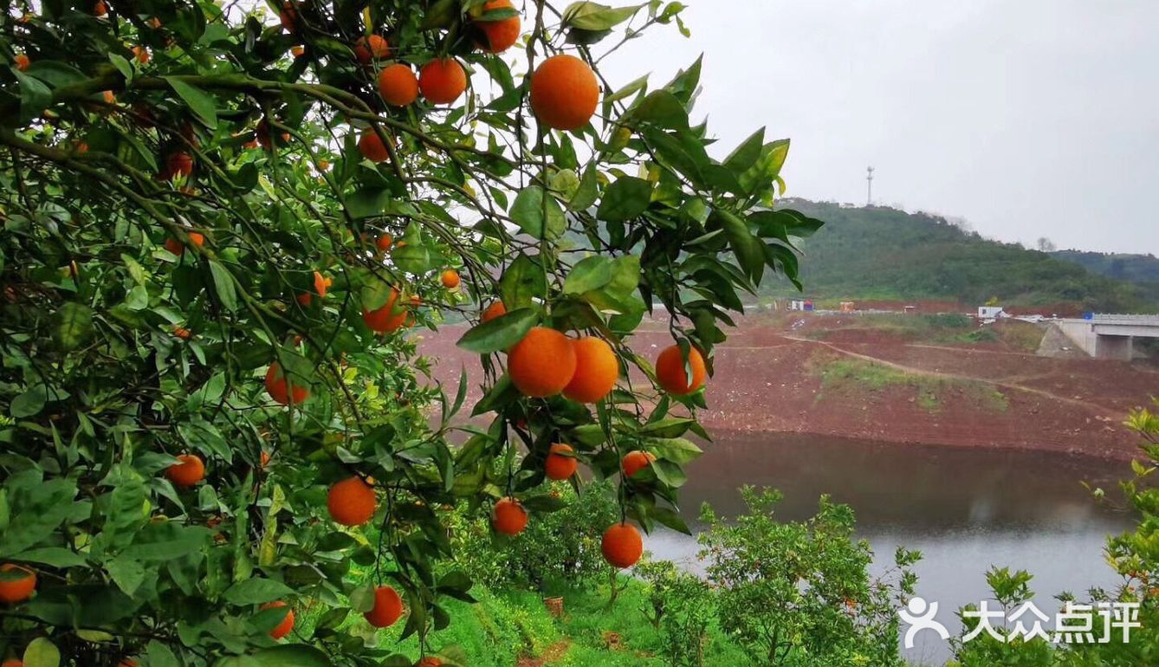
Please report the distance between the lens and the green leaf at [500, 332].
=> Estimated at 79.7 cm.
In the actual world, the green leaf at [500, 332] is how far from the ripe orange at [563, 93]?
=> Straight line: 26.2 cm.
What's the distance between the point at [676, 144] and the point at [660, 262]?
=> Somewhere around 16.4 cm.
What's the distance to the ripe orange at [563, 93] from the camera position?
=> The camera is 88.2 cm from the ripe orange at [563, 93].
